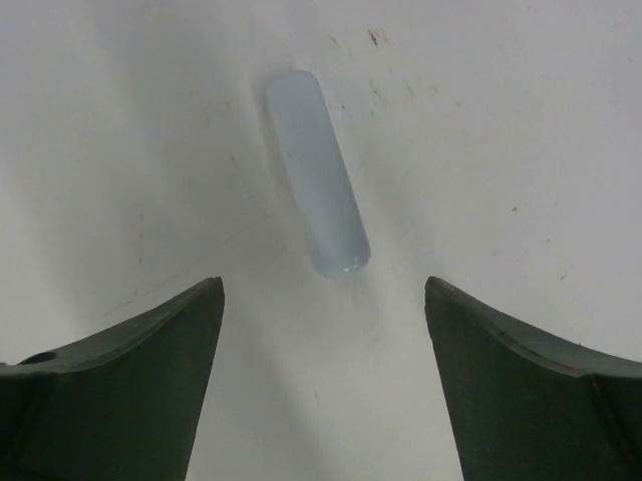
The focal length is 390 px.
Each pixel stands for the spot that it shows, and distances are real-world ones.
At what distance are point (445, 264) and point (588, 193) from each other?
0.094m

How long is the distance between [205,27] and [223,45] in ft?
0.051

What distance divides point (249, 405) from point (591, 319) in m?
0.213

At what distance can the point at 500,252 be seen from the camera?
230mm

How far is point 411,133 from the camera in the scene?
0.231m

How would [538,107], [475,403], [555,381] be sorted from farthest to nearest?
[538,107], [475,403], [555,381]

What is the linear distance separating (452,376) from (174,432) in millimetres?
80

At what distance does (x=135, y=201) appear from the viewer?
23.8cm

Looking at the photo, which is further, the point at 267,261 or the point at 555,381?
the point at 267,261

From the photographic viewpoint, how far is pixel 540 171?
228 millimetres

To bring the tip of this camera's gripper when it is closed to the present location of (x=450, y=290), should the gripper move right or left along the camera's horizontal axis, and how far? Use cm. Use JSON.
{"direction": "right", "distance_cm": 4.3}

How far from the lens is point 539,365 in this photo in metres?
0.068

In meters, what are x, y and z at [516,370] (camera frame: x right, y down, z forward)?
(0.039, 0.027, 0.076)

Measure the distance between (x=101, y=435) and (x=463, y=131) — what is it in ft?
0.739

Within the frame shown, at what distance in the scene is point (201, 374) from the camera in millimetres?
124

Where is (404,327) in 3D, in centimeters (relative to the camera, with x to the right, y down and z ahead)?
(5.1, 5.4, 23.3)

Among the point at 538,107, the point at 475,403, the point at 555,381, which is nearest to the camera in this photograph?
the point at 555,381

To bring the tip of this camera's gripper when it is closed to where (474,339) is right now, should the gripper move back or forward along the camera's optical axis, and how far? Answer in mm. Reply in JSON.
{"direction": "back", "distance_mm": 52}

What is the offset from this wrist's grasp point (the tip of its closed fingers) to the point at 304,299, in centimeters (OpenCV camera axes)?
(-0.8, 2.1, 8.5)

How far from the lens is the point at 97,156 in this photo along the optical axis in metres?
0.239

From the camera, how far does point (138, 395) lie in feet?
0.273

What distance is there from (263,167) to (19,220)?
155 millimetres

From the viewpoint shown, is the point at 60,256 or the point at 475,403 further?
the point at 60,256

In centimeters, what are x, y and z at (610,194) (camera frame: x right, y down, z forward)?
(17.3, -2.4, 22.8)

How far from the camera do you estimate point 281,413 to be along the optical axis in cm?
23.6

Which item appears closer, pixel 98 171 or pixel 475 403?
pixel 475 403

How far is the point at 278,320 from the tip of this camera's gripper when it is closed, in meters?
0.095
